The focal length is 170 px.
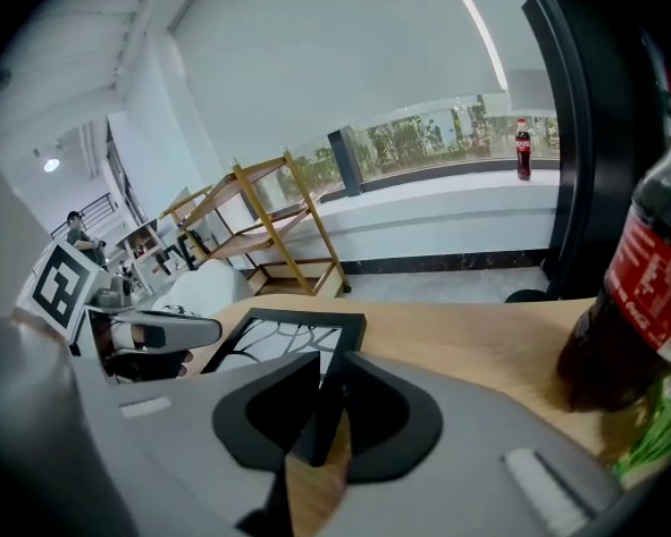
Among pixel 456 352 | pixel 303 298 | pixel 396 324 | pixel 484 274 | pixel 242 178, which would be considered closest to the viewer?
pixel 456 352

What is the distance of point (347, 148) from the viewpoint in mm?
751

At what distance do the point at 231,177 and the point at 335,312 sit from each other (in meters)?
0.433

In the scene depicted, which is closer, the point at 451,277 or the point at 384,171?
the point at 451,277

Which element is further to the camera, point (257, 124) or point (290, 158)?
point (257, 124)

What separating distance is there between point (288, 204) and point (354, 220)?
68.1cm

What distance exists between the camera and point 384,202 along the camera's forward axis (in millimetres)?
637

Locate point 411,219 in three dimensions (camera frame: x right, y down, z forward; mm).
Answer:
(304, -195, 640)

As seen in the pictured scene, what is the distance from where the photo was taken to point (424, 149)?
68.8cm

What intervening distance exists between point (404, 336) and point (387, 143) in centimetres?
94.2

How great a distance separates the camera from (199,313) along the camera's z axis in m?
0.619

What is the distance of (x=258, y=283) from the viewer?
1081mm

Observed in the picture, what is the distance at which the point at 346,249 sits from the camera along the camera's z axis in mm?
859

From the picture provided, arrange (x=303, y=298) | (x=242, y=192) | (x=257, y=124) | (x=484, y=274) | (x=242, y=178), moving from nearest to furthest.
(x=303, y=298)
(x=242, y=178)
(x=484, y=274)
(x=257, y=124)
(x=242, y=192)

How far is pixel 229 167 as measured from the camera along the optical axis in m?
1.002

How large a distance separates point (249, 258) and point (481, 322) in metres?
1.145

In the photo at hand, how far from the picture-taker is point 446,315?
12.1cm

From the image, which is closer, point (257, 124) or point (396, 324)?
point (396, 324)

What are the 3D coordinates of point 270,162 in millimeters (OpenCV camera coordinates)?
(-205, -336, 476)

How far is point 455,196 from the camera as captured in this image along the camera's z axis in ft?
1.686

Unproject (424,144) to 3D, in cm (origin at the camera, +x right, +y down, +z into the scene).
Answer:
(43.2, -60.1, 67.4)

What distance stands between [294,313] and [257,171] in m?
0.478

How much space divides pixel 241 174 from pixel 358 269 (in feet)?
2.266
